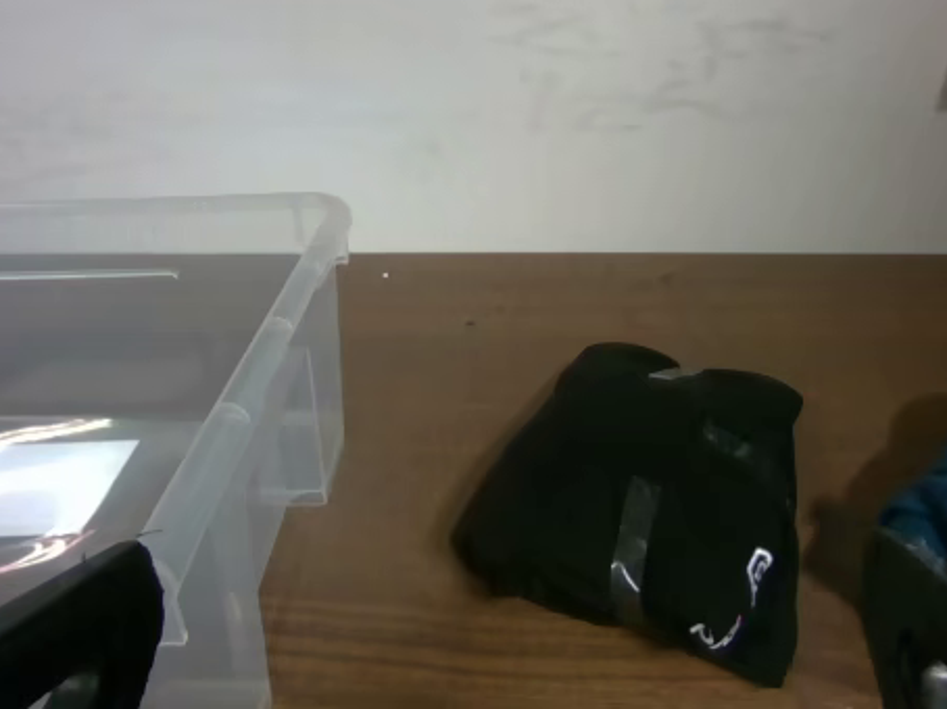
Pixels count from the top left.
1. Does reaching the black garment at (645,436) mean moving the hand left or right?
right
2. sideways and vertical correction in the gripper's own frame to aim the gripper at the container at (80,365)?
left: 0.236m, then down: 0.111m
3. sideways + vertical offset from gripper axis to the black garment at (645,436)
right: 0.074m, then down: 0.100m
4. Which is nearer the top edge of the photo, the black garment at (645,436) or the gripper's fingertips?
the black garment at (645,436)
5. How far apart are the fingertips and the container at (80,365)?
roughly 0.381m
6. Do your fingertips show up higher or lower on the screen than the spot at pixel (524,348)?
lower
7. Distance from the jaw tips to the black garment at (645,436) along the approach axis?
roughly 0.188m
